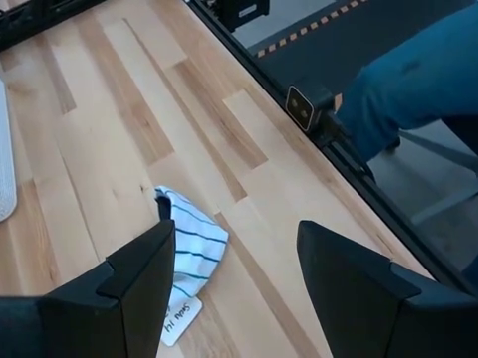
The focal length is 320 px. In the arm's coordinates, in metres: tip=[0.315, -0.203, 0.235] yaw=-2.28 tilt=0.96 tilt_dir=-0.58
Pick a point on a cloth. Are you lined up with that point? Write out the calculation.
Cloth: pixel (201, 237)
Spot straight below the gripper: (264, 340)
Offset right in the image ~ -0.051 m
Offset up in the image ~ 0.088 m
Image right, in the arm's axes = (cos(yaw), sin(yaw)) = (cos(-2.28), sin(-2.28)) = (-0.651, -0.759)
Image up, in the arm's axes = (-sin(yaw), cos(yaw)) = (0.759, -0.651)
Move = offset right * image right + offset up * image up = -0.051 * (-0.651, -0.759) + 0.088 * (0.759, -0.651) = (0.100, -0.019) m
Target = tip + move = (0.315, -0.203) + (0.100, -0.019) = (0.415, -0.222) m
Length of the move = sqrt(0.100**2 + (-0.019)**2) = 0.102 m
Lined up (within 0.02 m)? 0.102 >= 0.02, so no
